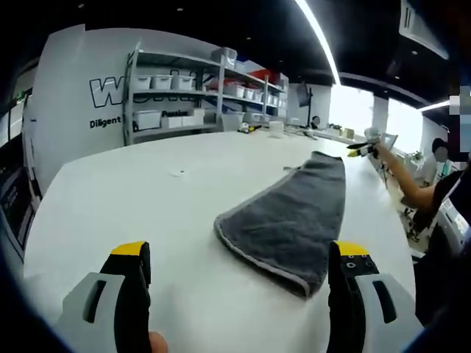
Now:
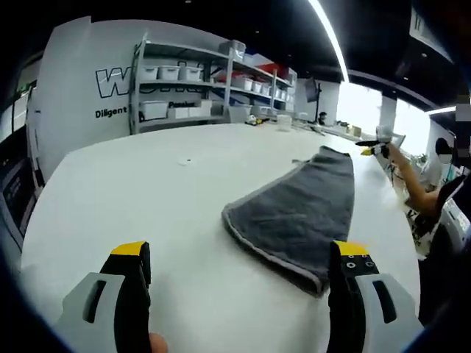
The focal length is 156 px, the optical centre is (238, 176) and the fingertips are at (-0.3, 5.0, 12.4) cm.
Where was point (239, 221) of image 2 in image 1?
[230, 230]
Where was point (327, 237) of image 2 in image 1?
[315, 243]
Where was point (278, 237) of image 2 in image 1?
[268, 244]
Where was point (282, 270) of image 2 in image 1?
[271, 275]
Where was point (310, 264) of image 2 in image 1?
[297, 268]
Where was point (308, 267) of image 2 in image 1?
[296, 271]
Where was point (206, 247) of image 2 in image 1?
[200, 256]
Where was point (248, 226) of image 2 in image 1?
[239, 235]
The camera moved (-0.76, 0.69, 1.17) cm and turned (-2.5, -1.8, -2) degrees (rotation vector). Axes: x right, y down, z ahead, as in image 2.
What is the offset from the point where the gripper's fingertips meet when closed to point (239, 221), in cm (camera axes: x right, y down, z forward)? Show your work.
In image 1: (230, 230)
Lens distortion: small
Corrected for the turn = (230, 230) rotated by (2.5, 1.8, 2) degrees = (233, 222)
Parallax in x = 233 - 239 = -6 px, too small to triangulate
Estimated depth ~ 19.9 cm
Right of the camera ~ 0.0 cm
Down from the camera ~ 5.9 cm
From the fingertips = (right, down, depth) - fingertips = (0.0, 5.9, 19.9) - (-0.3, 5.0, 12.4) = (0.3, 0.9, 7.5) cm
Between the fingers? no
